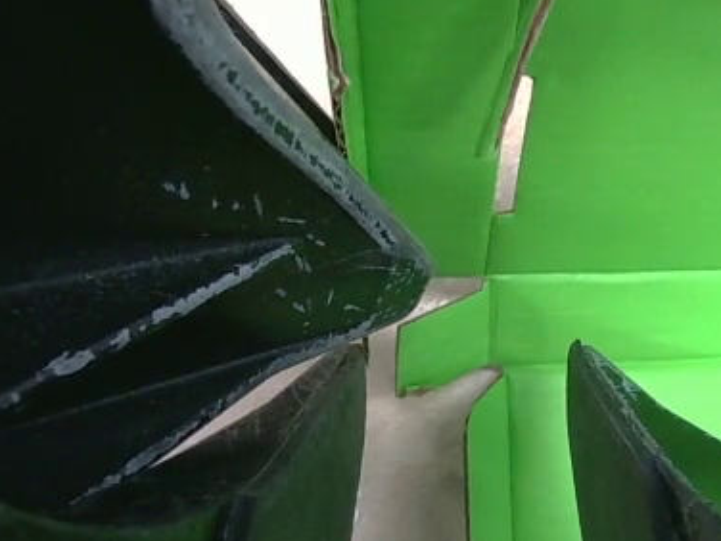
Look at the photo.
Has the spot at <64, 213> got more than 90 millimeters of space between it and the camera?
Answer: no
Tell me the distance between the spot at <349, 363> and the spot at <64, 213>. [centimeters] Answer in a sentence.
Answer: The Euclidean distance from the spot at <349, 363> to the spot at <64, 213> measures 7.7 centimeters.
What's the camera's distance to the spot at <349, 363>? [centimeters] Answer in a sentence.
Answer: The depth of the spot at <349, 363> is 13.5 centimeters.
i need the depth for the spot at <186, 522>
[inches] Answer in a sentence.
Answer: Along the camera's viewing axis, the spot at <186, 522> is 2.6 inches out.
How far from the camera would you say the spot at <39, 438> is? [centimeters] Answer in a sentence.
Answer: The spot at <39, 438> has a depth from the camera of 7.8 centimeters.
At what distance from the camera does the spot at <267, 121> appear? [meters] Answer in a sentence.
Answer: Along the camera's viewing axis, the spot at <267, 121> is 0.067 meters out.
